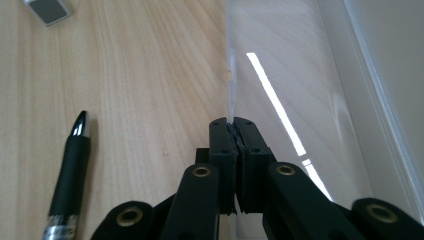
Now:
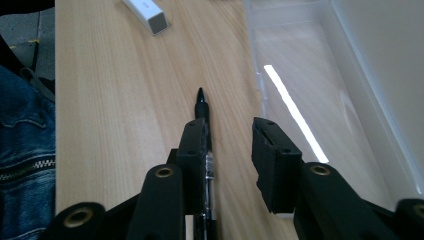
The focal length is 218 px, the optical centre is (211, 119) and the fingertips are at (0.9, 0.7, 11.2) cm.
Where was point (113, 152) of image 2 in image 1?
out of view
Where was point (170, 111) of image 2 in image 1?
[40, 142]
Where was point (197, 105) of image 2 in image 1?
[69, 140]
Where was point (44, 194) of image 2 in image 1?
out of view
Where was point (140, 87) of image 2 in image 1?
[7, 102]
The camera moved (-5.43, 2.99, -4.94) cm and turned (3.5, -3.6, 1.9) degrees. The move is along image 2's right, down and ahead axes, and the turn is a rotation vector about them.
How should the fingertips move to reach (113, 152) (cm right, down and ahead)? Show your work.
Same point in image 1: out of view, so can't triangulate
Depth by eye ~ 16.4 cm
Right of the camera = (x - centre x) * depth / focal length = (113 - 211) * 16.4 / 218 = -7.4 cm
Down from the camera = (y - centre y) * depth / focal length = (152 - 119) * 16.4 / 218 = 2.5 cm
From the fingertips = (right, down, depth) - fingertips = (-7.4, 2.5, 16.4) - (0.9, 0.7, 11.2) = (-8.3, 1.8, 5.2) cm
Would closing now pinch that exact spot? no
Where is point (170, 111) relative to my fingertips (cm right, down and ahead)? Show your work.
Same point in image 1: (40, 142)
Lens distortion: small
Corrected for the turn = (40, 142) rotated by (-3.5, 3.6, -1.9) degrees = (61, 159)
Disparity in x = 61 - 170 = -109 px
Pixels from centre = 61 - 211 = -150 px
Depth = (focal length * move right - pixels from centre * move ahead) / disparity = (218 * (-5.43) - (-150) * (-4.94)) / (-109) = (-1183.74 - 741) / (-109) = -1924.74 / (-109) = 17.7 cm
Right of the camera = (x - centre x) * depth / focal length = (170 - 211) * 17.7 / 218 = -3.3 cm
Down from the camera = (y - centre y) * depth / focal length = (111 - 119) * 17.7 / 218 = -0.6 cm
From the fingertips = (right, down, depth) - fingertips = (-3.3, -0.6, 17.7) - (0.9, 0.7, 11.2) = (-4.2, -1.3, 6.5) cm
Would closing now pinch that exact spot? no
